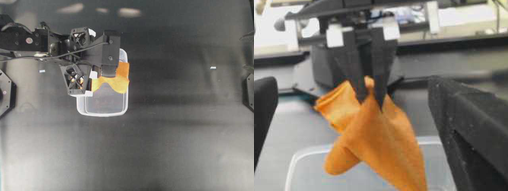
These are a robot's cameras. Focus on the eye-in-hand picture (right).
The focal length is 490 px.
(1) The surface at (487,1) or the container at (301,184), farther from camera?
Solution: The surface at (487,1) is the more distant one.
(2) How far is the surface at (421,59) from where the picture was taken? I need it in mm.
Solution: It's roughly 855 mm from the lens.
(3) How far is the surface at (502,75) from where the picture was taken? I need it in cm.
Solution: Approximately 80.5 cm.
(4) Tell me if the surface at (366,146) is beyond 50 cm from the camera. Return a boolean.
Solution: False
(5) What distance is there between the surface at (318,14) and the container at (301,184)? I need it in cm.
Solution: It comes to 19.6 cm.
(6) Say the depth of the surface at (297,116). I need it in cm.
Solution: Somewhere near 70.6 cm.
